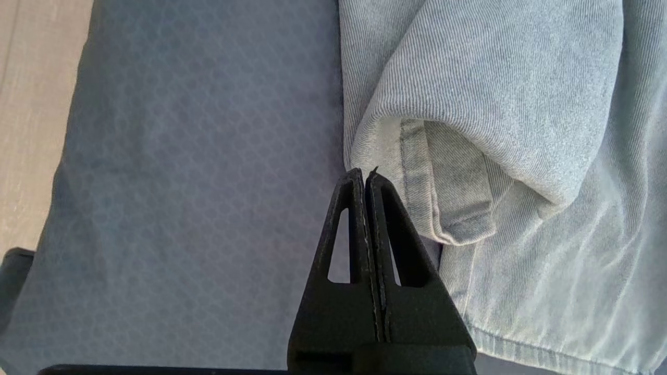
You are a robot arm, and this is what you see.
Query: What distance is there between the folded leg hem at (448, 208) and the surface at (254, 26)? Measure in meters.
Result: Roughly 0.155 meters
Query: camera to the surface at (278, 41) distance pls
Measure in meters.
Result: Roughly 0.183 meters
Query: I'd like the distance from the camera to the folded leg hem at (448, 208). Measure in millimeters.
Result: Roughly 213 millimeters
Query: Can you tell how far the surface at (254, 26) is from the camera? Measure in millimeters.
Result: Roughly 177 millimeters
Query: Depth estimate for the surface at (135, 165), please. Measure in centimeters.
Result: Roughly 18.0 centimeters
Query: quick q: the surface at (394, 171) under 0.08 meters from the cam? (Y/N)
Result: N
